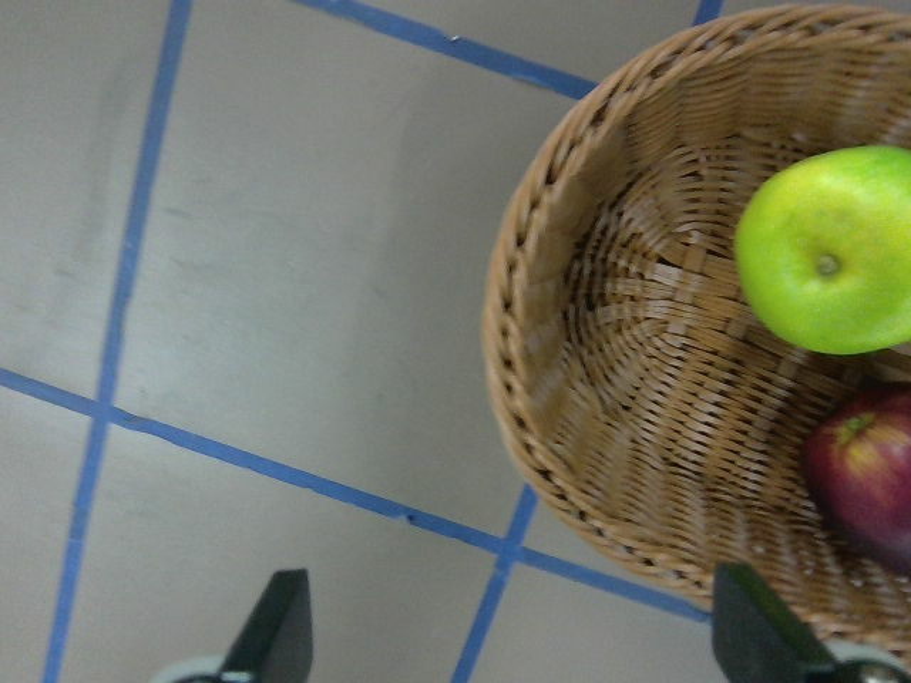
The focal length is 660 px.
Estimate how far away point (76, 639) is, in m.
0.401
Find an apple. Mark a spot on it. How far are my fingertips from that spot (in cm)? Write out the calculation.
Where the fingertips would meet: pixel (507, 579), depth: about 16.0 cm
Apple: pixel (823, 228), depth: about 24.2 cm
Forward = object depth - fingertip depth = 24.2 - 16.0 = 8.2 cm
Right of the fingertips: about 12.2 cm
Down from the fingertips: about -9.9 cm
Total distance = sqrt(forward^2 + right^2 + down^2) = sqrt(8.2^2 + 12.2^2 + (-9.9)^2) = 17.7 cm
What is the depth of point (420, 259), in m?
0.333
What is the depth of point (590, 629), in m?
0.373
